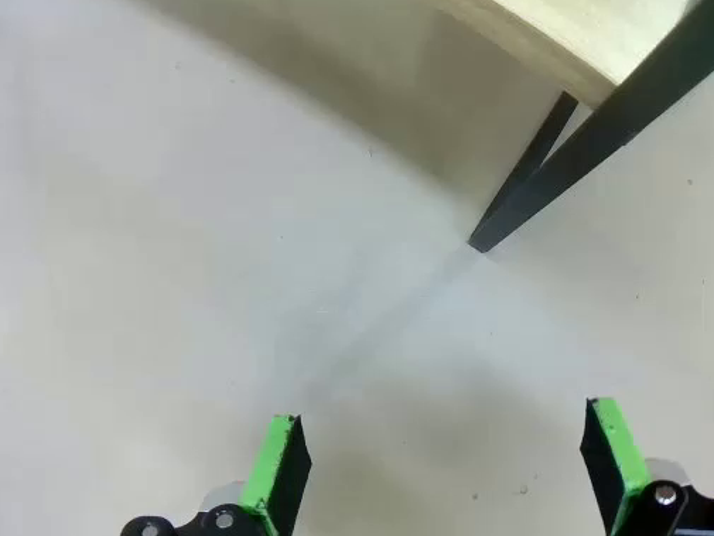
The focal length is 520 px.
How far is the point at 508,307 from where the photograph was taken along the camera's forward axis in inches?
8.83

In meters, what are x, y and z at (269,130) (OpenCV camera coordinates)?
(-0.042, -0.066, 0.240)

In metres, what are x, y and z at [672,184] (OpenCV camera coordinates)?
(0.162, -0.044, 0.229)

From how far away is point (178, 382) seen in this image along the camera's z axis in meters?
0.226

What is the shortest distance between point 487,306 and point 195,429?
5.70 inches

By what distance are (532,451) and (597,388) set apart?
0.043 metres

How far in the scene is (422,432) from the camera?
0.219 m

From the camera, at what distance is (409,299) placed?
0.227m

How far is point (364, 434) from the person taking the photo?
0.721ft

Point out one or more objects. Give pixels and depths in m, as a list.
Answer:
- leg [554, 173]: 0.155 m

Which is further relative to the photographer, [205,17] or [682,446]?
[205,17]

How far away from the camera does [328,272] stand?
23.0cm

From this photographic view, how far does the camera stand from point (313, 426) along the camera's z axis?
22.1 centimetres

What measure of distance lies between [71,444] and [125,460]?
33 mm

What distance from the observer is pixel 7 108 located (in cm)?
25.3

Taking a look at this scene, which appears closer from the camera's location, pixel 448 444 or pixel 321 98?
pixel 448 444

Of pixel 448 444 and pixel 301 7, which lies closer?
pixel 448 444

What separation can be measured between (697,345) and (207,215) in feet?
0.821
